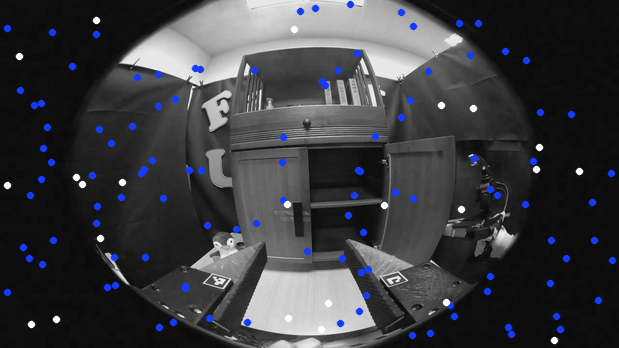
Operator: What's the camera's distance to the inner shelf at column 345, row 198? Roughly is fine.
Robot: Approximately 576 millimeters.
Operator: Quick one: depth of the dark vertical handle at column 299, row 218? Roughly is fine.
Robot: Around 490 millimeters.
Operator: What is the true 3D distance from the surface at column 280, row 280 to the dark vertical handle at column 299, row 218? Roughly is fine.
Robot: Around 343 millimeters, point to point.
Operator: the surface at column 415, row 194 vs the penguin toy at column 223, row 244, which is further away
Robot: The penguin toy at column 223, row 244 sits farther back.
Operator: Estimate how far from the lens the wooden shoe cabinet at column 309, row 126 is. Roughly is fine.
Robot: I'd say 470 millimeters.
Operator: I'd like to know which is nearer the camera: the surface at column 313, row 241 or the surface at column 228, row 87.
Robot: The surface at column 313, row 241 is nearer the lens.
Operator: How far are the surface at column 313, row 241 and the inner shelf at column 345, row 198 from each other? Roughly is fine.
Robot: About 337 millimeters apart.
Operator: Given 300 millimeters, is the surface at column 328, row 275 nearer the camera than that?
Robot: no
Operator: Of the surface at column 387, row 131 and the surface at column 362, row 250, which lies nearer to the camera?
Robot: the surface at column 362, row 250
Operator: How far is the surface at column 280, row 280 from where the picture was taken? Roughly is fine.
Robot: That's 500 millimeters.
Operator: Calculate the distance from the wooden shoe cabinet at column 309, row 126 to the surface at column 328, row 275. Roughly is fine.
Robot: About 658 millimeters, straight-line.
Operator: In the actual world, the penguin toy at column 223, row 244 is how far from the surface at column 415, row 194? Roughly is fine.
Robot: Close to 702 millimeters.
